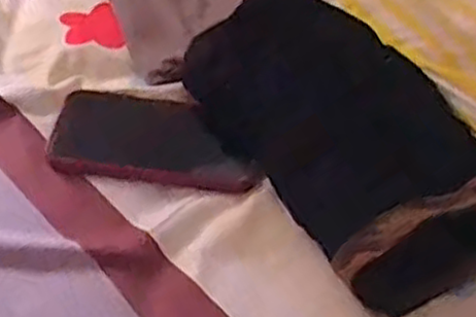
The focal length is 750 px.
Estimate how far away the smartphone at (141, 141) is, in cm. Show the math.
Opposite edges: (48, 145), (260, 174)
Actual span parallel to the image plane ≈ 16.6 cm
Apparent span = √((260 − 48)² + (174 − 145)²) = 214 px
Depth = focal length × actual span ÷ apparent span = 750 × 16.6 ÷ 214 = 58.2 cm
